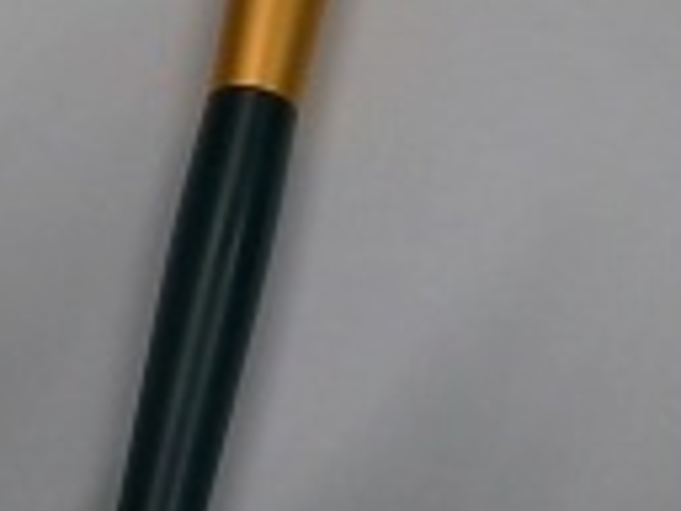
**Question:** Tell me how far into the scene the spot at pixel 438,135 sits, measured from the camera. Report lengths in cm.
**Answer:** Close to 16.7 centimeters.

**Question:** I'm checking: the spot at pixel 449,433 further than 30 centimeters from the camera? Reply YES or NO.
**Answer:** NO

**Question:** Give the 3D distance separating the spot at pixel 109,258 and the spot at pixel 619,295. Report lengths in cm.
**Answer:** Around 6.6 centimeters.

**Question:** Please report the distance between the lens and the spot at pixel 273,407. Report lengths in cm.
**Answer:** 14.8 centimeters.

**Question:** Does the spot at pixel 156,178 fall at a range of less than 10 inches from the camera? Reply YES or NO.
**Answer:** YES

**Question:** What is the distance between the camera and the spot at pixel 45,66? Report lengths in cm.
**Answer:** The spot at pixel 45,66 sits about 16.5 centimeters away.

